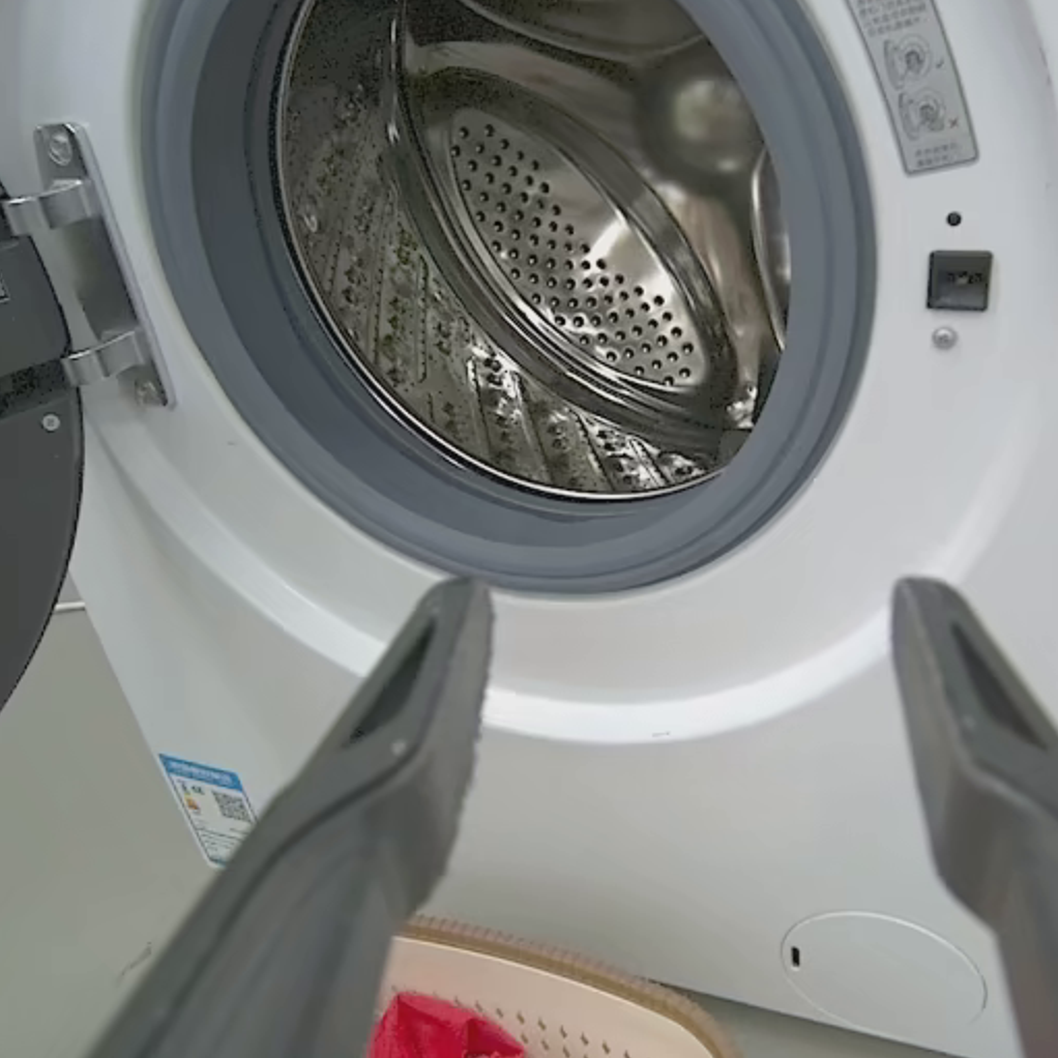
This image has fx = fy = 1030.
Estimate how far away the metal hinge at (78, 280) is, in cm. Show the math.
Actual size ≈ 11.6 cm
Edges: (33, 139), (111, 379)
Apparent size = √((111 − 33)² + (379 − 139)²) = 252 px
Depth = focal length × actual size ÷ apparent size = 1030 × 11.6 ÷ 252 = 47.4 cm
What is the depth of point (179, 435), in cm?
55.4
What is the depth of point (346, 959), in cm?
7.4
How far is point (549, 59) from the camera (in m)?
0.761
